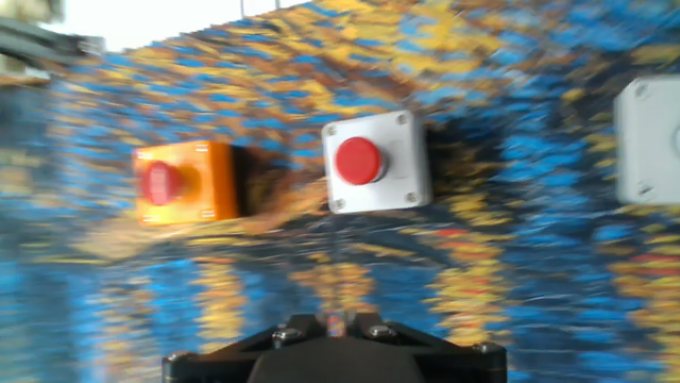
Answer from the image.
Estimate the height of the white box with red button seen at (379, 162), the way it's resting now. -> About 9.6 centimetres
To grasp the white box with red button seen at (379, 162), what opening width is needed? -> About 7.8 centimetres
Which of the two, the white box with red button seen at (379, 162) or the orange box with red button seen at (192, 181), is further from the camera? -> The orange box with red button
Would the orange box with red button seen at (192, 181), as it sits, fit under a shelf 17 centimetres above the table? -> Yes
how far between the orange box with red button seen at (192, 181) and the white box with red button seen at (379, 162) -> About 18.5 centimetres
